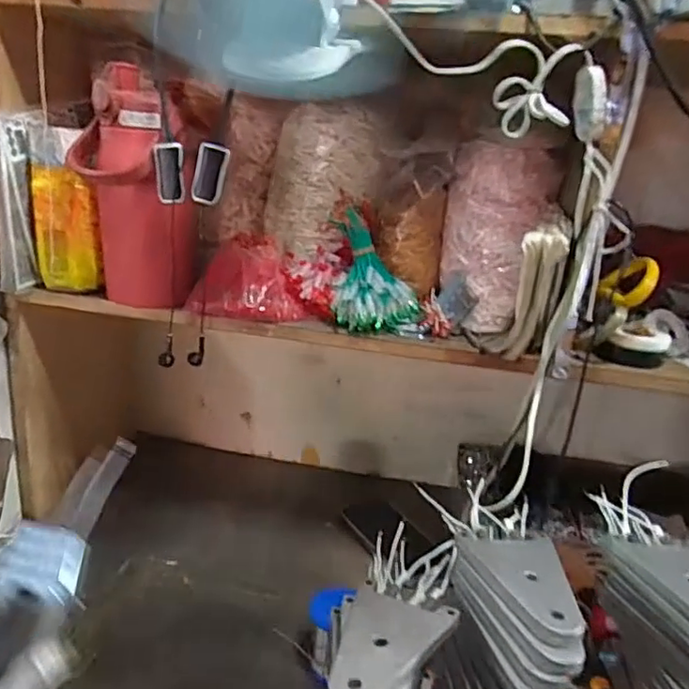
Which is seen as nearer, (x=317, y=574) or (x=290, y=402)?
(x=317, y=574)

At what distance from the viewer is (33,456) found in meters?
0.71

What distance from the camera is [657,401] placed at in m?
0.78

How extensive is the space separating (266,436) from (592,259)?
575 millimetres

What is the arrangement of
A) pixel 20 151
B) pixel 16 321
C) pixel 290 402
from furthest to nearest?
1. pixel 290 402
2. pixel 16 321
3. pixel 20 151

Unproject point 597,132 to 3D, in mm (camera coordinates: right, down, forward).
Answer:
(211, -176, 488)

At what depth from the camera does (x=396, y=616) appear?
386 millimetres

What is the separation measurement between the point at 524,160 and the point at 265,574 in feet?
1.78

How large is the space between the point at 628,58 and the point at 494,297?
247mm

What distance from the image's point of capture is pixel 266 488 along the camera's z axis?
85.6 cm

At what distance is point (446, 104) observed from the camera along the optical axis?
2.427ft

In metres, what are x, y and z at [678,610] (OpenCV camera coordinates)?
(0.211, 0.169, 0.371)

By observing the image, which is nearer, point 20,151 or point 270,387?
point 20,151

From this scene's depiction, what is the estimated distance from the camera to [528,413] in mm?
561

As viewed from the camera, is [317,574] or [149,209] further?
[317,574]

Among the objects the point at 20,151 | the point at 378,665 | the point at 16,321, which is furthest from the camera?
the point at 16,321

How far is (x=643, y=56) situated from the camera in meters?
0.47

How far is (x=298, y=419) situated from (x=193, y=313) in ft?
1.09

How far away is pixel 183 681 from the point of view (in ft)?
1.75

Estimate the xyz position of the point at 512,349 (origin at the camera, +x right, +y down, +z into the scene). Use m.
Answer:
(0.158, 0.005, 0.550)

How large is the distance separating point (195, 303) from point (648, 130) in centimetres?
56.1

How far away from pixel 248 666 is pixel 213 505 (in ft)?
0.94

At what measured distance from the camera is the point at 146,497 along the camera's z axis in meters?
0.80
